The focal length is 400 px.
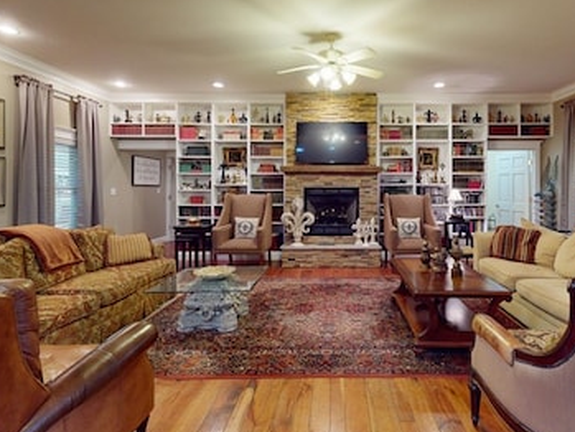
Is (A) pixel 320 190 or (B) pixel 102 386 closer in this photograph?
(B) pixel 102 386

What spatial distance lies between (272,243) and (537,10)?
15.7 feet

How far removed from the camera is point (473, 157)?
6447 millimetres

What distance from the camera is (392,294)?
13.7 ft

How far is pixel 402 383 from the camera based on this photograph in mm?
2516

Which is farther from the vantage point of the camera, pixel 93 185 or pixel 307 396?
pixel 93 185

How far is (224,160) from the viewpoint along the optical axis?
7.16 m

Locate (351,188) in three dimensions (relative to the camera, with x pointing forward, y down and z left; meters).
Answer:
(6.53, -0.47, -1.13)

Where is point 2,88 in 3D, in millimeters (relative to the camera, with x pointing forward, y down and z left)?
(4782, -1462, 3145)

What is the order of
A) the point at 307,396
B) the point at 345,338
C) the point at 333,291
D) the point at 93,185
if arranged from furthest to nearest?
the point at 93,185, the point at 333,291, the point at 345,338, the point at 307,396

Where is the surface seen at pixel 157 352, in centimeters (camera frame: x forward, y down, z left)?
(314, 98, 92)

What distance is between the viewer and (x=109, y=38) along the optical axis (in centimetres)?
418

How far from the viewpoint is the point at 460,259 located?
10.9 feet

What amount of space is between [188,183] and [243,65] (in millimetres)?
3021

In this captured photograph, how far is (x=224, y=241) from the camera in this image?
6.06 m

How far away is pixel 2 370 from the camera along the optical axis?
52.0 inches

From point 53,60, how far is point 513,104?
22.5 feet

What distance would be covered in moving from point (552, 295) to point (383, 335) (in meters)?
1.32

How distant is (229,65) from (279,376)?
12.4ft

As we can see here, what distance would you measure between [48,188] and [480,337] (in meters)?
5.11

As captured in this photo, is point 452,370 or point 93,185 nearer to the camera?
point 452,370

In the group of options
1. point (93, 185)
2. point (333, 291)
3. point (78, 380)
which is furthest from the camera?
point (93, 185)

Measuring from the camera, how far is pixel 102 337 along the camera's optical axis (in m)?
3.35
